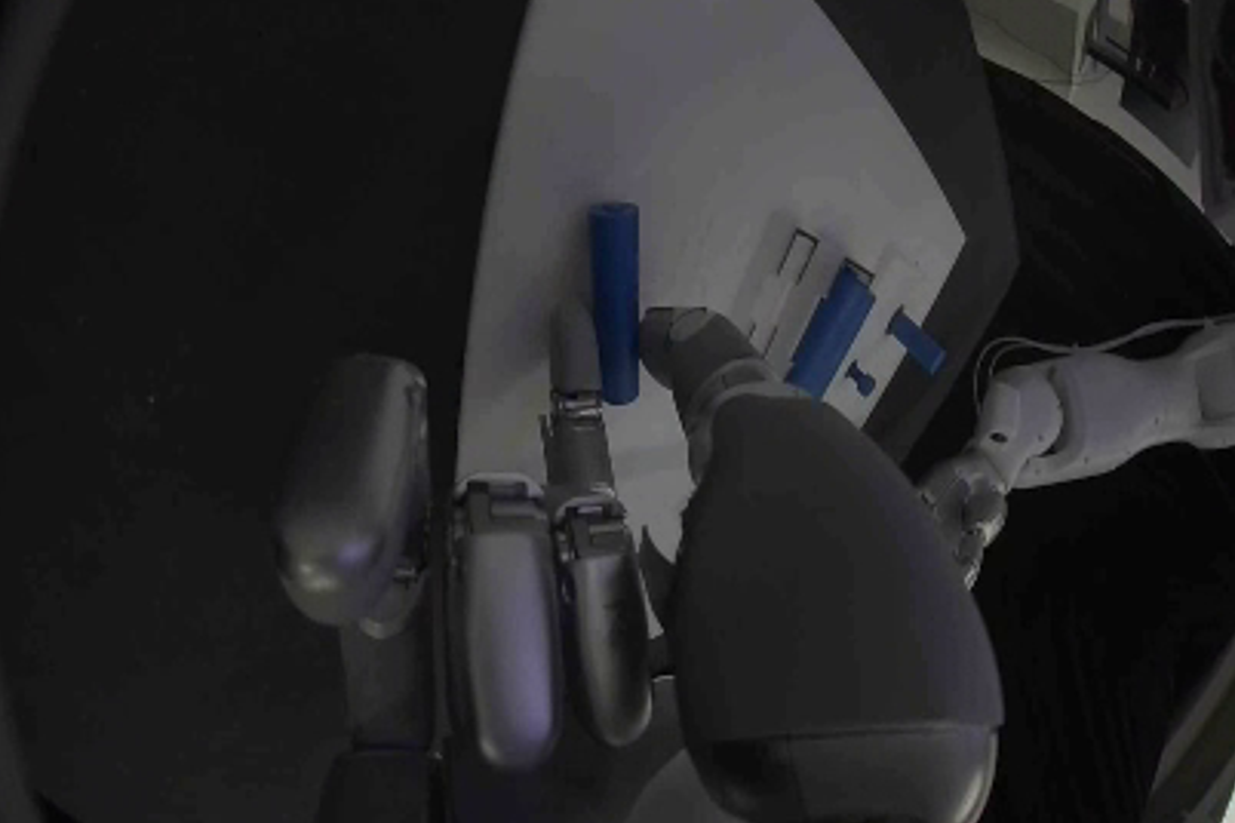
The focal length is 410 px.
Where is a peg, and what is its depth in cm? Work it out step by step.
Location: (615, 302)
Opposite edges: (612, 204), (612, 403)
Size in the image = 403 − 204 = 199 px
Real size ≈ 5.7 cm
Depth = focal length × real size ÷ size in the image = 410 × 5.7 ÷ 199 = 11.7 cm
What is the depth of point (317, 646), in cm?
15.2
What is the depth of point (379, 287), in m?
0.095
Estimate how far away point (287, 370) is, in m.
0.090
